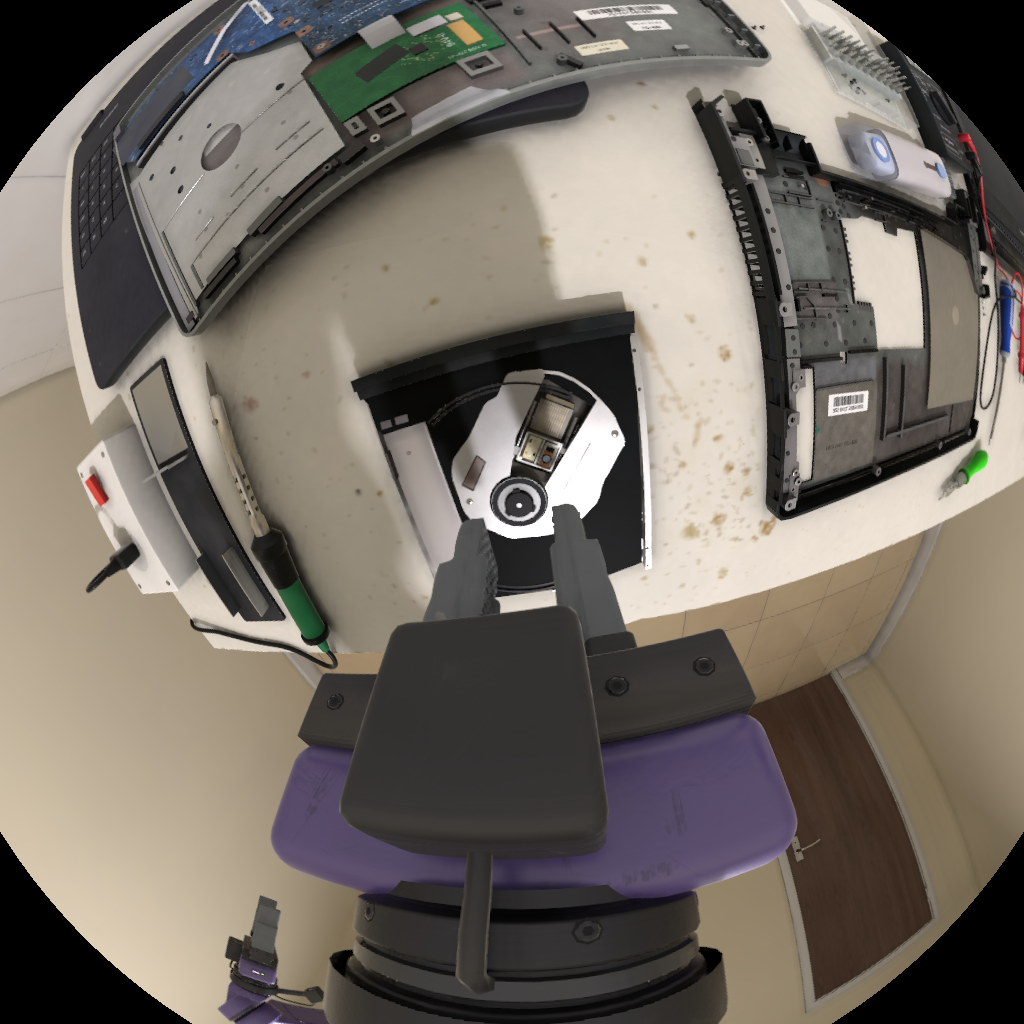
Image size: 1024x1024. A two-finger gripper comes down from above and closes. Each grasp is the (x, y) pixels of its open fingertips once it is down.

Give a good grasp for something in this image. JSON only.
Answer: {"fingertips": [[246, 518], [285, 514]]}

